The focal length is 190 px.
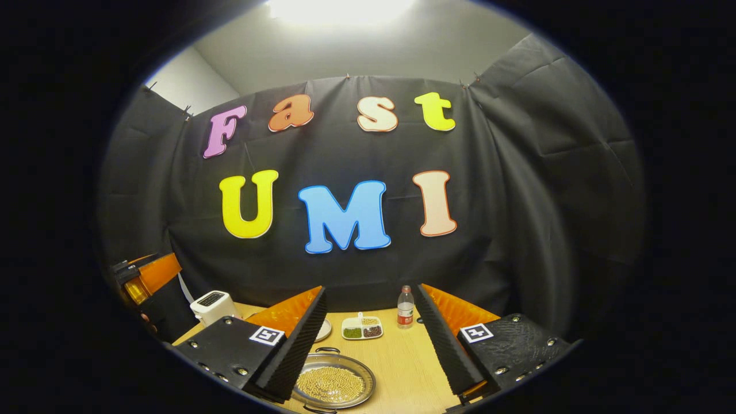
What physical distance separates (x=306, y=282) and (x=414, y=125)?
0.912 meters

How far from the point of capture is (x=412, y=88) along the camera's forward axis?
2.377 feet

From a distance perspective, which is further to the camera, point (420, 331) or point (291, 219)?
point (291, 219)

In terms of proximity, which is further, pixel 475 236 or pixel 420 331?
pixel 475 236

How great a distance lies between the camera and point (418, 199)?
28.82 inches

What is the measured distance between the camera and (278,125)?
27.10 inches

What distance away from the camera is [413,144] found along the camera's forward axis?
0.727 m

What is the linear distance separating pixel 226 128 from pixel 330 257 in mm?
925

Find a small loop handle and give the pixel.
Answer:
[328,349]

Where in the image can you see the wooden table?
(402,368)

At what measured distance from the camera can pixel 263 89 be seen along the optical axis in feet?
2.162

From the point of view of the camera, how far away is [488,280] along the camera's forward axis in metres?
0.701

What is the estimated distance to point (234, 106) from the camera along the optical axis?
0.648 metres

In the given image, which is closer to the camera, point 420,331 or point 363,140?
point 420,331

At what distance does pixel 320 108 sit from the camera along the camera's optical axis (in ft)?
2.272

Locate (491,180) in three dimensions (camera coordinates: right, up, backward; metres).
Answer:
(0.559, 0.162, -0.696)

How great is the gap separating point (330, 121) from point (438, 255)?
80.5 centimetres

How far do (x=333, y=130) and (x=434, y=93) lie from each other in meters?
0.590

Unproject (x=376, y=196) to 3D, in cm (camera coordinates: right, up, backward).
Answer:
(3.1, 6.5, -71.7)
